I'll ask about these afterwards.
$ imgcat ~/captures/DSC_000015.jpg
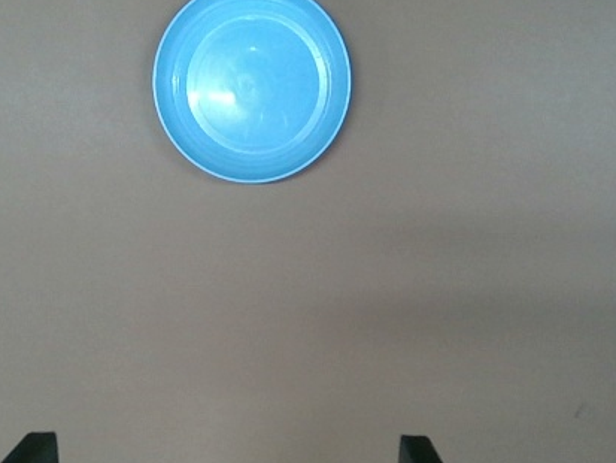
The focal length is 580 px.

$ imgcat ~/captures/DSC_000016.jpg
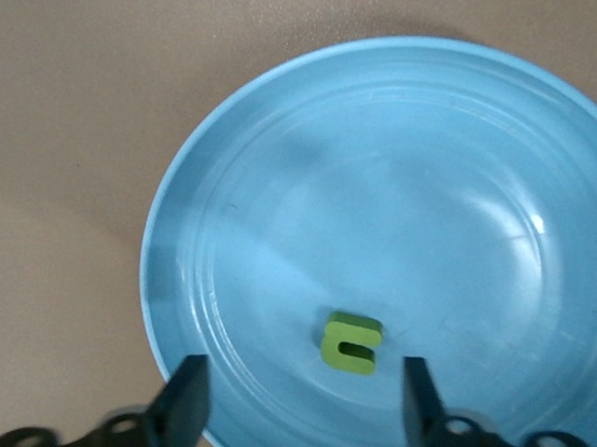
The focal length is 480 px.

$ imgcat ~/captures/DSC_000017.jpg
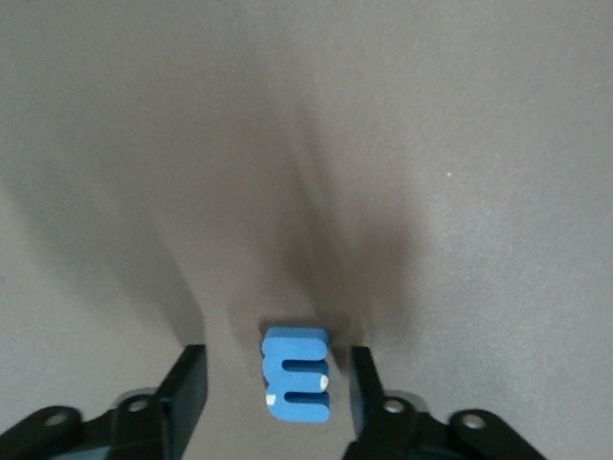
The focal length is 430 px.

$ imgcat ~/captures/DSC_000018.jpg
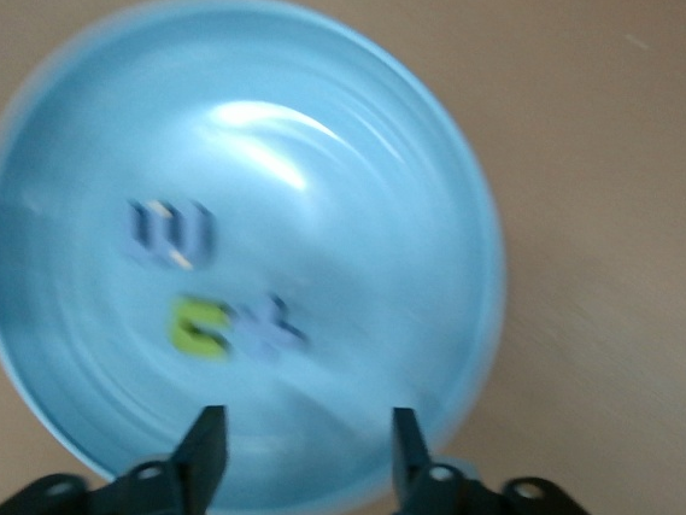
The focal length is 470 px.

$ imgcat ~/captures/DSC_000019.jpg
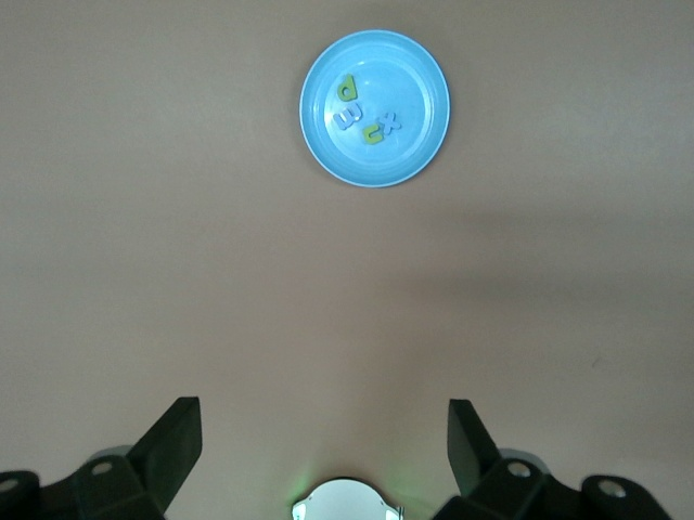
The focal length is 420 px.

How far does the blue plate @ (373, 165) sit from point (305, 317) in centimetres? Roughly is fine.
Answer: 26
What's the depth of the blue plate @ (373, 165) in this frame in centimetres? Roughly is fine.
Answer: 59
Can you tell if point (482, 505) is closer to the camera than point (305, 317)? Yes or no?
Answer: Yes
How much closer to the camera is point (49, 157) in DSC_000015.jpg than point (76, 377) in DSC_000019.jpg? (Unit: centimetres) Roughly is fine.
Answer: 10
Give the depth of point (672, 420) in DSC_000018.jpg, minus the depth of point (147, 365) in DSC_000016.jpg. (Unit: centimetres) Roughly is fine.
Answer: -4
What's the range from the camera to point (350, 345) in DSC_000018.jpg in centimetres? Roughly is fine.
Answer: 20
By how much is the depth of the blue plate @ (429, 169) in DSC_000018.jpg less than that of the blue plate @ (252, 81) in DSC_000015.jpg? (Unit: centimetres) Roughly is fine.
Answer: 43
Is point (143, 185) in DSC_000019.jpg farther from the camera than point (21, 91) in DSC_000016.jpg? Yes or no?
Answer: Yes
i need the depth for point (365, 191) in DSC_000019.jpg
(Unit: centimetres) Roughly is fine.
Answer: 61
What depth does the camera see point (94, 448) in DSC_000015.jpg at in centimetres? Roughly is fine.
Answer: 65
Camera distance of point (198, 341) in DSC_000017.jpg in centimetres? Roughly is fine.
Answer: 17
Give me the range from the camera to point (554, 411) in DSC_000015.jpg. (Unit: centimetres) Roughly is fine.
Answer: 67
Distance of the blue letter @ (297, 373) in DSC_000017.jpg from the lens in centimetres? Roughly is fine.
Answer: 16
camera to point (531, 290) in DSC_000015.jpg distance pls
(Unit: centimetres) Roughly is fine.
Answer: 65
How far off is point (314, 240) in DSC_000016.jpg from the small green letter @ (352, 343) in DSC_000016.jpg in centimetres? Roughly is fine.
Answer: 5
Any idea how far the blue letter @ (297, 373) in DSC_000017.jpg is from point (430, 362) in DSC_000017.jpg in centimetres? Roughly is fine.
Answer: 5
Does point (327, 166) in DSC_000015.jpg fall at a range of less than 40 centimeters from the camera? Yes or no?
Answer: No
